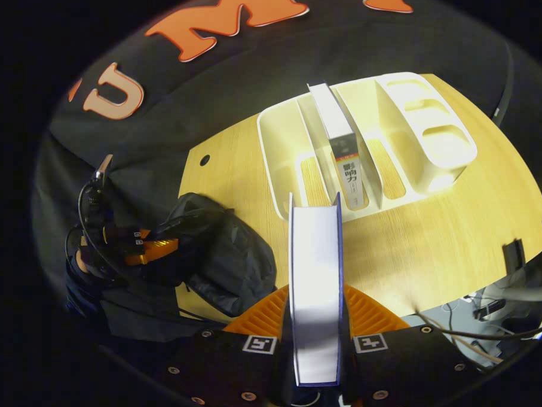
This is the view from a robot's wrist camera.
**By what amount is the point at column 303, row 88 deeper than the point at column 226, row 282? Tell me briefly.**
That's about 11.8 centimetres.

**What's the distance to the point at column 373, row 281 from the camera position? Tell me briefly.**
Depth: 30.0 centimetres.

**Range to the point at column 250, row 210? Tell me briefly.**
It's 51.7 centimetres away.

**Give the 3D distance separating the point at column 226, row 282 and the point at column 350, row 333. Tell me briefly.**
It comes to 41.4 centimetres.

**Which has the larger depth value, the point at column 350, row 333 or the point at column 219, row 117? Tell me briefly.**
The point at column 219, row 117 is further away.

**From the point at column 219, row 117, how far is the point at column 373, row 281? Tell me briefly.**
Straight line: 78.6 centimetres.

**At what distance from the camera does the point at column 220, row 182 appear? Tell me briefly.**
Close to 63.3 centimetres.

